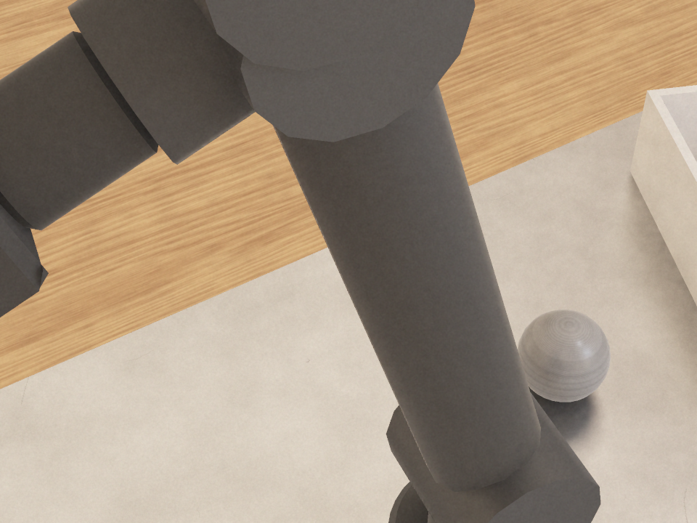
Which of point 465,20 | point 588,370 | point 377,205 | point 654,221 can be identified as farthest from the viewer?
point 654,221

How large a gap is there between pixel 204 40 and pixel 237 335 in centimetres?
48.8

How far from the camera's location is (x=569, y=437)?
825 mm

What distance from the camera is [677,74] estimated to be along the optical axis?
101.75 inches

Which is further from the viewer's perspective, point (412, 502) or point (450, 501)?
point (412, 502)

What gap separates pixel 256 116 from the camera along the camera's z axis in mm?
2483

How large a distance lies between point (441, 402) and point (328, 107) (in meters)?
0.203

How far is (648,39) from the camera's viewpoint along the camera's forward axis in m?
2.662

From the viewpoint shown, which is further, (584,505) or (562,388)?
(562,388)

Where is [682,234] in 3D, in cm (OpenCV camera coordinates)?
(22.5, -1.8, 91.3)

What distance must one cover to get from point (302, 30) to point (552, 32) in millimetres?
2352

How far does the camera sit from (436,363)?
1.849 feet

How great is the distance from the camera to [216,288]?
7.139 ft

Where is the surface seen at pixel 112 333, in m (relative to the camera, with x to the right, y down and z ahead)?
(-0.367, 0.112, 2.106)

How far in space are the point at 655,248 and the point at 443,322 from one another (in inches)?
17.22

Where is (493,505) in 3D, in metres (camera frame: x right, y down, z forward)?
(0.069, 0.116, 0.643)

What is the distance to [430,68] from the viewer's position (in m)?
0.431

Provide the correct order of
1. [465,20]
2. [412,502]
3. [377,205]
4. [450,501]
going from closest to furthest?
[465,20] → [377,205] → [450,501] → [412,502]

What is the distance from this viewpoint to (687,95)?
94.5cm

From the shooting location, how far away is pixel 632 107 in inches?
98.95

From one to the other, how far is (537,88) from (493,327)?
203.1 cm

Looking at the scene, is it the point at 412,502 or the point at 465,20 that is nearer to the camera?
the point at 465,20

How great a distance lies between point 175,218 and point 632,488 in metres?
1.575
